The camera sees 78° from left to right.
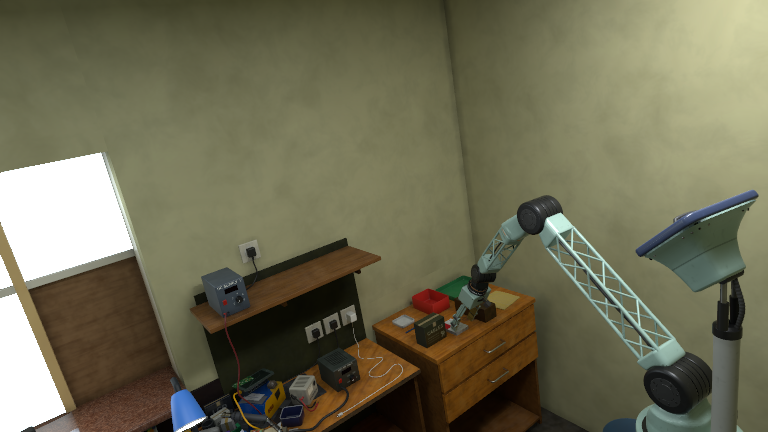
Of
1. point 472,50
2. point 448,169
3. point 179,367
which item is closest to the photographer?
point 179,367

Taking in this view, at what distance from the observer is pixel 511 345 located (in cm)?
242.4

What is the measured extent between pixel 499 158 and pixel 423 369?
116.4cm

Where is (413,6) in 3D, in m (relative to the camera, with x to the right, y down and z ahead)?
(0.151, -1.071, 2.411)

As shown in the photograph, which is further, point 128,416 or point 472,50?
point 472,50

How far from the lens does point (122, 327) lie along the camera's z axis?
2009mm

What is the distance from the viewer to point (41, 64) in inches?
60.85

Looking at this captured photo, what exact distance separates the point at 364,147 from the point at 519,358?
1364 millimetres

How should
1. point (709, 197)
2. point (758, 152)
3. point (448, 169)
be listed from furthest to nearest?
1. point (448, 169)
2. point (709, 197)
3. point (758, 152)

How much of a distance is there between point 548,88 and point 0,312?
242.4 centimetres

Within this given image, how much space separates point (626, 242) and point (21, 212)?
2.460 m

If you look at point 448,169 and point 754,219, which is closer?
point 754,219

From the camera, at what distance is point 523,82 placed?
7.482 ft

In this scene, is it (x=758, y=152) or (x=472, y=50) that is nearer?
(x=758, y=152)

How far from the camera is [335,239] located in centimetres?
230.5

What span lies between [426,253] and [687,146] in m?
1.358

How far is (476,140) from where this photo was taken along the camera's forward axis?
2631 millimetres

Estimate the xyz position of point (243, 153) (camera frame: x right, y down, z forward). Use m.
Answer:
(-0.590, -0.262, 1.981)

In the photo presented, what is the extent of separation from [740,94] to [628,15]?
49.7cm

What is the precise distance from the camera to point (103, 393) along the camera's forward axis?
1.997 meters

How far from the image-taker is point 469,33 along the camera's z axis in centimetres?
245.0

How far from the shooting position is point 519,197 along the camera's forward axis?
2.509m

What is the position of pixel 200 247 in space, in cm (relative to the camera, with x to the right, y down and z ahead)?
(-74.8, 12.8, 192.4)
